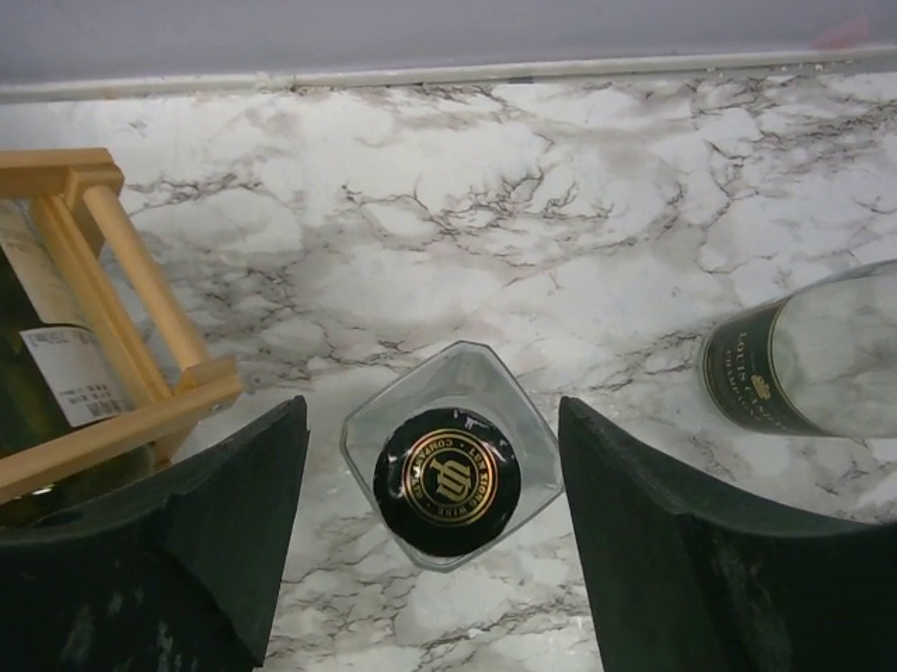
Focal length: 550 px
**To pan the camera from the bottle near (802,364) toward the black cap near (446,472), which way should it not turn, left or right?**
right

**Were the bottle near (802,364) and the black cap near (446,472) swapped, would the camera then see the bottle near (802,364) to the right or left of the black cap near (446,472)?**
left

